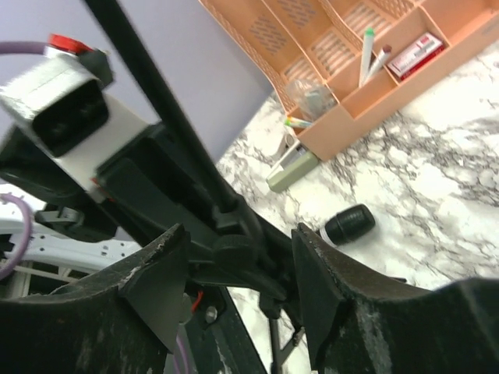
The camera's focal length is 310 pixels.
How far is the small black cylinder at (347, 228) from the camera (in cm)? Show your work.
Actual size ≈ 4.5 cm
Edge pixels: (337, 213), (355, 240)
Apparent size = √((355 − 337)² + (240 − 213)²) = 32 px
Distance = focal length × actual size / apparent size = 310 × 4.5 / 32 = 43.6 cm
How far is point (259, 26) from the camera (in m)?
0.66
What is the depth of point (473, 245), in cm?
34.4
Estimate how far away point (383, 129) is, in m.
0.49
